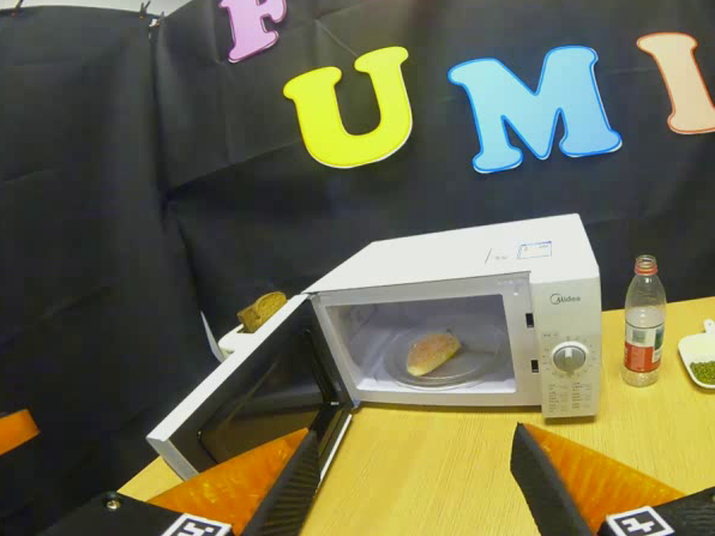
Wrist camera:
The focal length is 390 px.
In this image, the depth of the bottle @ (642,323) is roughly 0.395 metres.
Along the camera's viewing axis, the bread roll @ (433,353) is 0.611 metres out.
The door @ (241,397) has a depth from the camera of 0.370 metres.
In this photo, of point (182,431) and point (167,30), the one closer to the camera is point (182,431).
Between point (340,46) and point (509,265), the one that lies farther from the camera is point (340,46).
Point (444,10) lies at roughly 0.628 metres from the camera.
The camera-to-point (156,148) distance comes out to 1.007 metres.
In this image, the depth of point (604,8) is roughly 0.493 metres.
